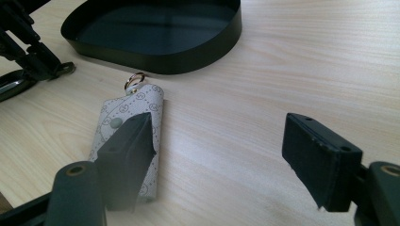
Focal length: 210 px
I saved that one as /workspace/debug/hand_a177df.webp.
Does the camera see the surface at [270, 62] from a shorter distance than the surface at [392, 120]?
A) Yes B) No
B) No
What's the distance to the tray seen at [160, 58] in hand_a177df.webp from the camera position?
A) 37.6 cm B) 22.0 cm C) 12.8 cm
B) 22.0 cm
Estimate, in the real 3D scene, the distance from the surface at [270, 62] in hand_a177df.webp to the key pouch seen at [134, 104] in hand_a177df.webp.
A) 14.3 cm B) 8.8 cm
A) 14.3 cm
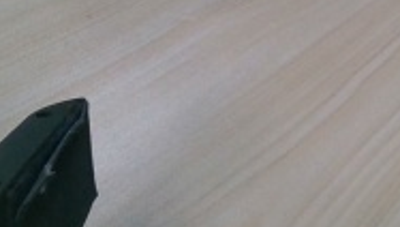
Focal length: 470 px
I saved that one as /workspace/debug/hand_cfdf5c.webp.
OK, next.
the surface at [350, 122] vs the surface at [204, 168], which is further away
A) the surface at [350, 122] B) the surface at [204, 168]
A) the surface at [350, 122]
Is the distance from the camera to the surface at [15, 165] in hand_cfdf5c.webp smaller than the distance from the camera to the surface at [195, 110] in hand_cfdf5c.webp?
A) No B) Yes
B) Yes
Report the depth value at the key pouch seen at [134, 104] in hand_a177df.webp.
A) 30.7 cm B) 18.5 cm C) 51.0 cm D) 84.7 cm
B) 18.5 cm
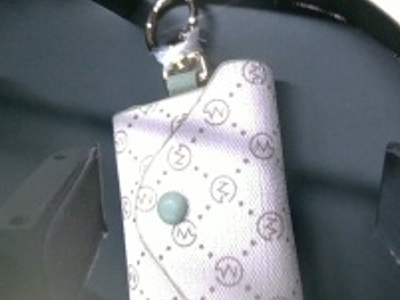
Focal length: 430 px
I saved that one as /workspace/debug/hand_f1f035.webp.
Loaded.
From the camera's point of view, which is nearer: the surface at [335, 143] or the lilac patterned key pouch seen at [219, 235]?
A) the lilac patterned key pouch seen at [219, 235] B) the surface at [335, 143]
A) the lilac patterned key pouch seen at [219, 235]
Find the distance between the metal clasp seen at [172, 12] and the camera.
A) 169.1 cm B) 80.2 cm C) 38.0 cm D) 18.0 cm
D) 18.0 cm
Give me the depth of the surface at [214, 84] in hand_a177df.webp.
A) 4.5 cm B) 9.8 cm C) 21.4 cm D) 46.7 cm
C) 21.4 cm
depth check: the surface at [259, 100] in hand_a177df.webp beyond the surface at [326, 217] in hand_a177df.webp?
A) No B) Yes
B) Yes
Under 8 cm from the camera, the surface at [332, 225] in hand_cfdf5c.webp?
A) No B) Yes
A) No
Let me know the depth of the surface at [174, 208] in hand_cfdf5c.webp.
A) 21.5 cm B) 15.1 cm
B) 15.1 cm
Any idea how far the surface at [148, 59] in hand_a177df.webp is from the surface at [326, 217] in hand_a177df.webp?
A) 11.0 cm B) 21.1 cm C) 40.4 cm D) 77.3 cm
B) 21.1 cm
